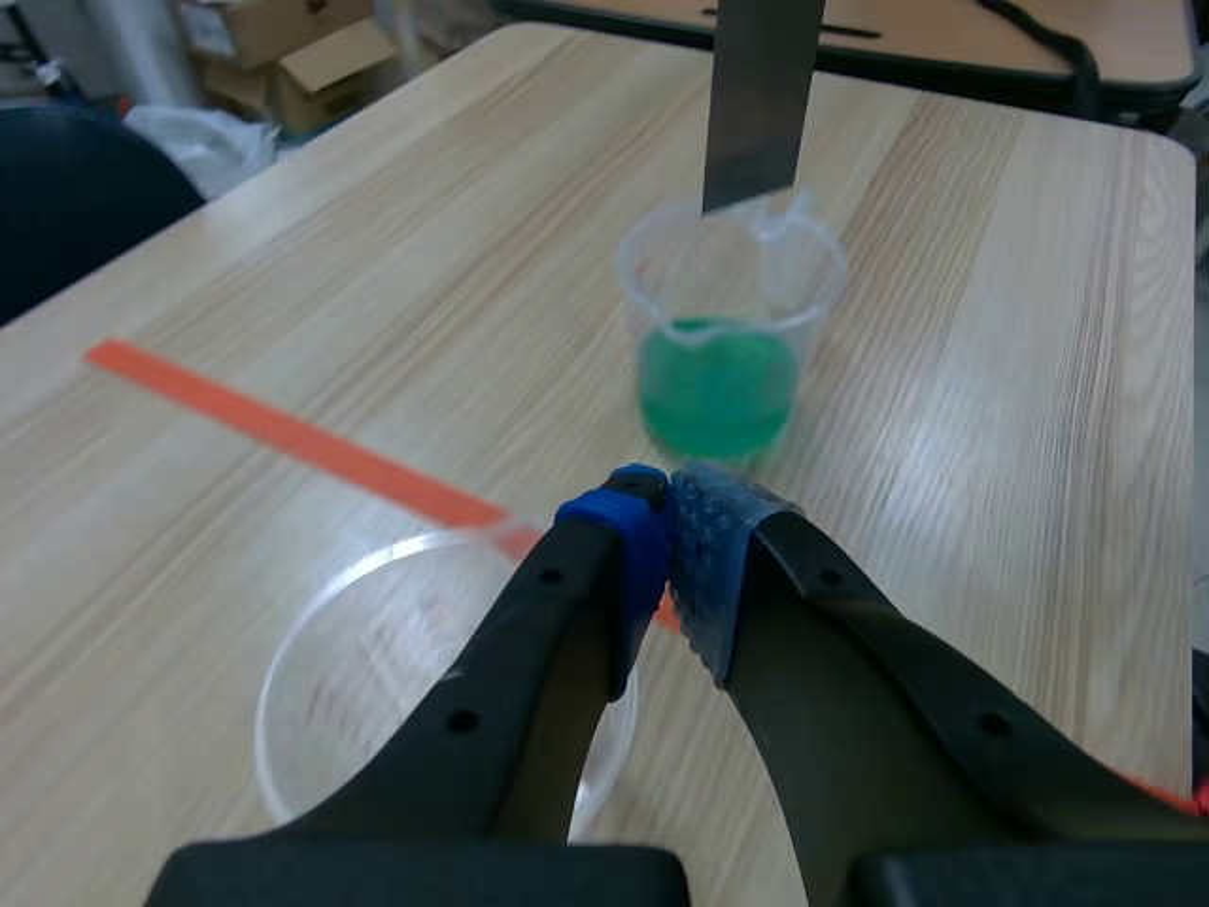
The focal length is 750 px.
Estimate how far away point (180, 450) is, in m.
0.353
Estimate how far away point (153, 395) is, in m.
0.378
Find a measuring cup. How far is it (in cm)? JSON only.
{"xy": [732, 291], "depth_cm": 35.9}
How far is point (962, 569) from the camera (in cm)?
30.5
